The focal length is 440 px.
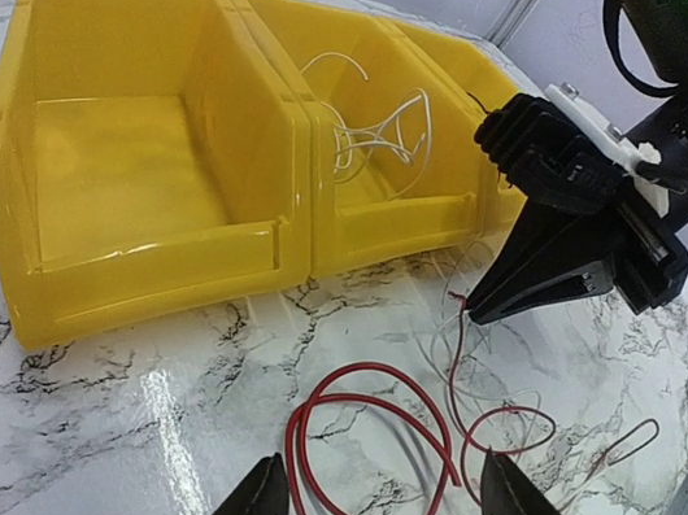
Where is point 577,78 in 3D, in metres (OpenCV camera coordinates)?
(0.407, -0.318, 0.652)

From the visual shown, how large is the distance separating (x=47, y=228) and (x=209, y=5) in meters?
0.150

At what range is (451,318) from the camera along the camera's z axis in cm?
24.4

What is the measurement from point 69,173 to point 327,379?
0.545ft

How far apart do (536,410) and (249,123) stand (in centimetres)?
21.6

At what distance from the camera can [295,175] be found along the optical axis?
169mm

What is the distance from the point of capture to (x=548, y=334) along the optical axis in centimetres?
27.1

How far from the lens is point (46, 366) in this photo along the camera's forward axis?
14.2 cm

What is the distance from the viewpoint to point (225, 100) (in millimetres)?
207

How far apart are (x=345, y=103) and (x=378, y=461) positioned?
25.2 centimetres

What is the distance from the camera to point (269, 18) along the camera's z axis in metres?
0.250

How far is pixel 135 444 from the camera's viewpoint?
0.142 meters

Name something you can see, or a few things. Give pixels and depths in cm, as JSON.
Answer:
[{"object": "yellow bin", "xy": [152, 267], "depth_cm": 14.6}, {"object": "worktop", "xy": [87, 449], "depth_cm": 13.2}]

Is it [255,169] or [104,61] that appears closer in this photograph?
[255,169]

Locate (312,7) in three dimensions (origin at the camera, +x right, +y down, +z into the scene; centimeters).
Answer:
(-2.4, -16.5, 25.7)

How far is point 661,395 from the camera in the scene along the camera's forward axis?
0.281 m

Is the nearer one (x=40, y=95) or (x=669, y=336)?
(x=40, y=95)

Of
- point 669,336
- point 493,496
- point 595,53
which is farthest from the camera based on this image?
point 595,53
